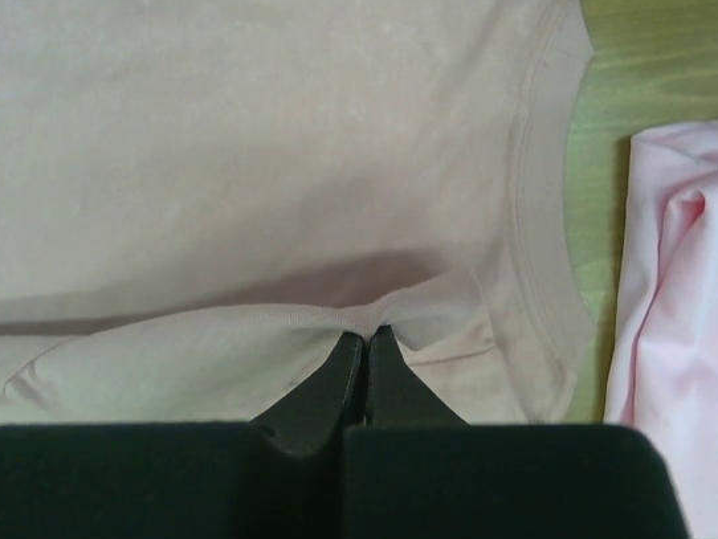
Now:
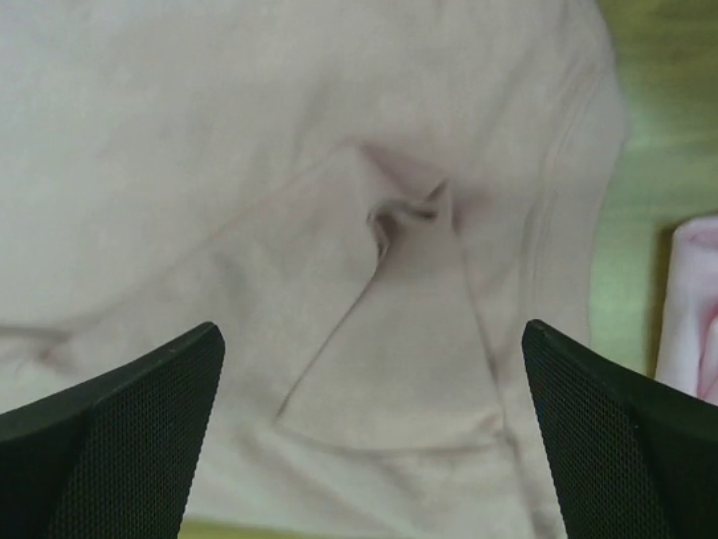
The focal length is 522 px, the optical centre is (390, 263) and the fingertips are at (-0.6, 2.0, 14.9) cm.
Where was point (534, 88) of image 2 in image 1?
[515, 14]
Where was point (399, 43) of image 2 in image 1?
out of view
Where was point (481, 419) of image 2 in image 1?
[470, 329]
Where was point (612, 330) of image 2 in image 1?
[583, 230]
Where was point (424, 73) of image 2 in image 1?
[424, 1]
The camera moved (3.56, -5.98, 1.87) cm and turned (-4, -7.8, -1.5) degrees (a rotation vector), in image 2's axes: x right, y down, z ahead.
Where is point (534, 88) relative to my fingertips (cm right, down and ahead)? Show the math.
Same point in image 1: (515, 14)
Lens distortion: small
With the camera's turn undone = (515, 14) rotated by (4, 7.8, 1.5) degrees = (607, -40)
Disparity in y = -40 - 88 = -128 px
Pixels from centre = -40 - 263 = -303 px
Depth = (focal length · move down - pixels from centre · move ahead) / disparity = (522 · (-5.98) - (-303) · 1.87) / (-128) = (-3121.56 - (-566.61)) / (-128) = -2554.95 / (-128) = 20.0 cm
Right of the camera = (x - centre x) · depth / focal length = (534 - 390) · 20.0 / 522 = 5.5 cm
Down from the camera = (y - centre y) · depth / focal length = (88 - 263) · 20.0 / 522 = -6.7 cm
From the fingertips = (right, down, depth) - fingertips = (5.5, -6.7, 20.0) - (-0.6, 2.0, 14.9) = (6.1, -8.7, 5.1) cm
Between the fingers? no
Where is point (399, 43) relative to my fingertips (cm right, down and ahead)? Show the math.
Same point in image 1: out of view, so can't triangulate
Depth by eye ≈ 20.0 cm
Right of the camera = (x - centre x) · depth / focal length = (399 - 390) · 20.0 / 522 = 0.3 cm
Down from the camera = (y - centre y) · depth / focal length = (43 - 263) · 20.0 / 522 = -8.4 cm
From the fingertips = (right, down, depth) - fingertips = (0.3, -8.4, 20.0) - (-0.6, 2.0, 14.9) = (0.9, -10.4, 5.1) cm
Between the fingers? no
